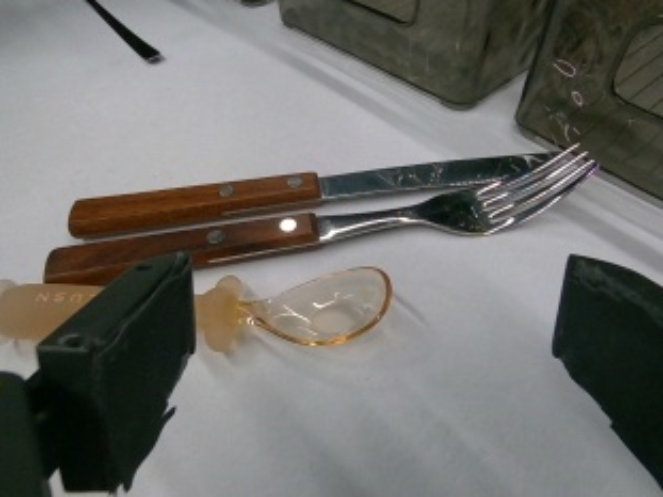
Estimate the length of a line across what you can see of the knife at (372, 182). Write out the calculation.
True size ≈ 18.9 cm
Edge pixels: (70, 220), (542, 161)
Size in pixels = √((542 − 70)² + (220 − 161)²) = 476 px
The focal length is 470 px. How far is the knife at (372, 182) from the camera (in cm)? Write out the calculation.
Distance = focal length × true size / size in pixels = 470 × 18.9 / 476 = 18.7 cm
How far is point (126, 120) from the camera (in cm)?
23.5
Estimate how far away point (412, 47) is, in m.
0.223
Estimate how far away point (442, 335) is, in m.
0.146
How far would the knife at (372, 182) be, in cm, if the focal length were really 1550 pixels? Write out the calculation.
Distance = focal length × true size / size in pixels = 1550 × 18.9 / 476 = 61.5 cm
